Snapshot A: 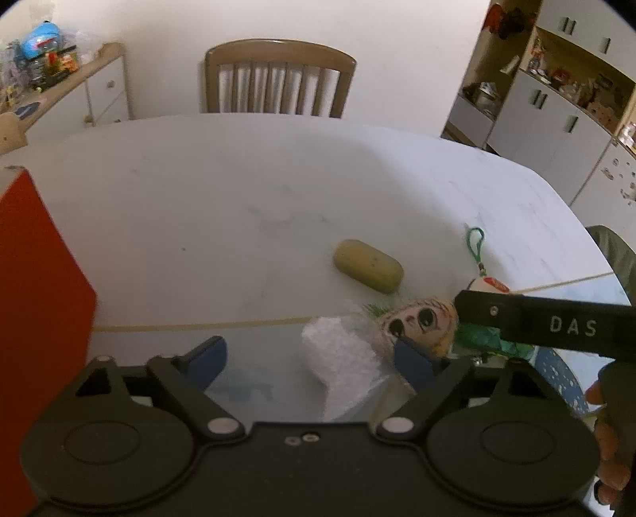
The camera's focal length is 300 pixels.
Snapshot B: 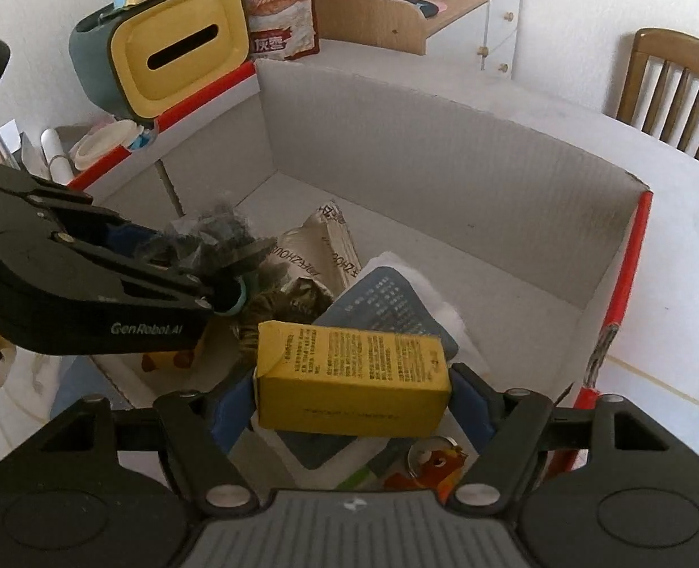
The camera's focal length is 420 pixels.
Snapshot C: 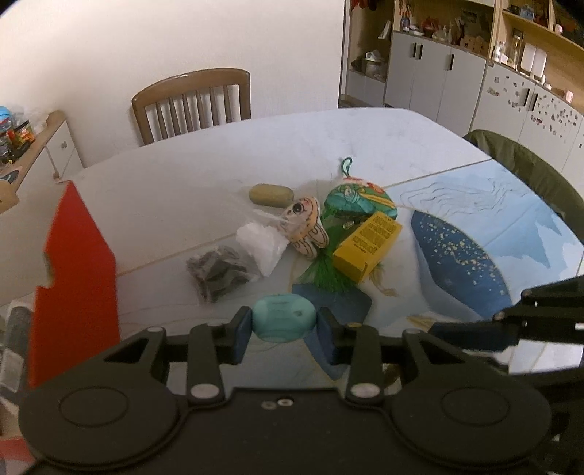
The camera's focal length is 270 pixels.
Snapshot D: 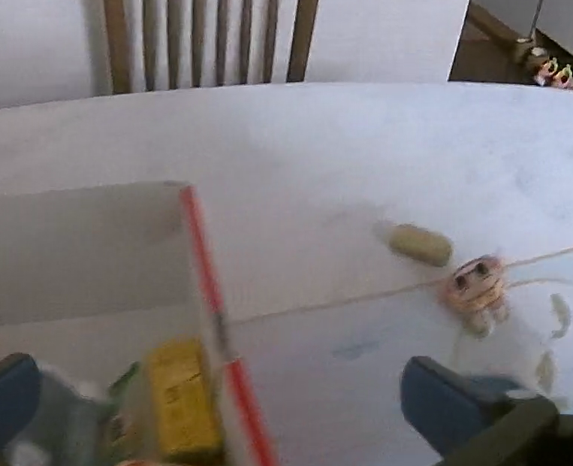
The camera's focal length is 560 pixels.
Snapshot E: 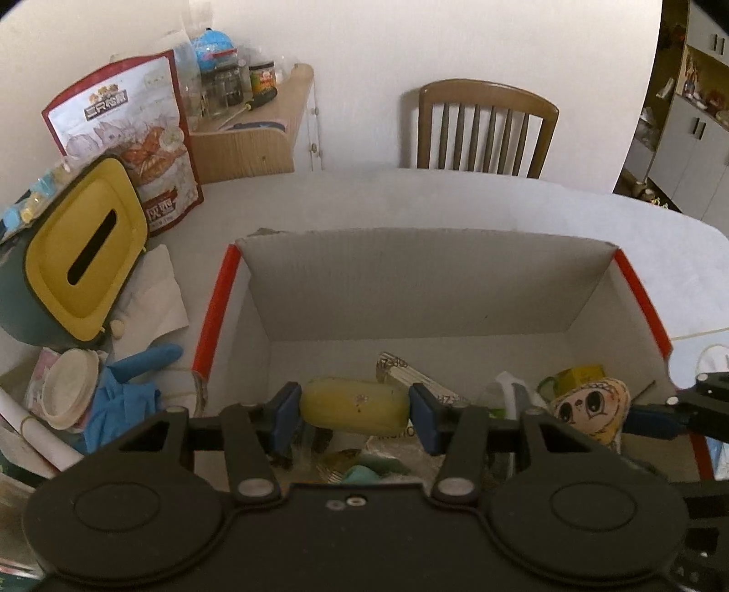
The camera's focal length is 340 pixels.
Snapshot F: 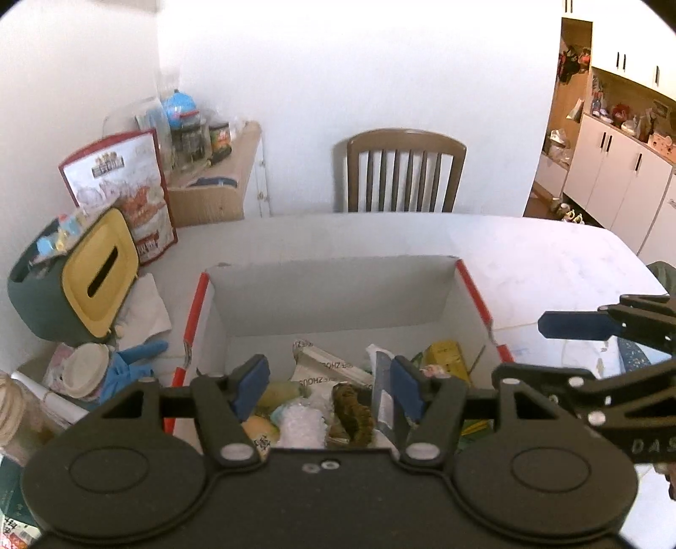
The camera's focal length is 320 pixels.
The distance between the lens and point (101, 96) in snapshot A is 54.0 cm.
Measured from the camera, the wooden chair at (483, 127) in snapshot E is 90.1 cm away.
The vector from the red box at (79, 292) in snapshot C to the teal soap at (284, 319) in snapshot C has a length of 14.8 cm.
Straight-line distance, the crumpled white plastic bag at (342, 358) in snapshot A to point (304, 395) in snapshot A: 3.2 cm.
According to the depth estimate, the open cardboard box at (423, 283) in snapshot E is 23.2 cm from the camera.
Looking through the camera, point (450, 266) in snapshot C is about 25.5 cm away.
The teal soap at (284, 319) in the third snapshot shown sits 14.7 cm from the camera.
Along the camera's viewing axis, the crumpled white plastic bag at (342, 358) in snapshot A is 14.8 cm out.
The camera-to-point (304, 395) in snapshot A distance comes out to 15.6 cm.
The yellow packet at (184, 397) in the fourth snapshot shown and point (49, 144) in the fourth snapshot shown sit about 31.5 cm from each other.
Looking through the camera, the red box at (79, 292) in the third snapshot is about 15.3 cm away.
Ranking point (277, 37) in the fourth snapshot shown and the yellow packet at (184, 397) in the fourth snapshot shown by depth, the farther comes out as point (277, 37) in the fourth snapshot shown.
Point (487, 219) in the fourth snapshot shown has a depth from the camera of 50.3 cm.
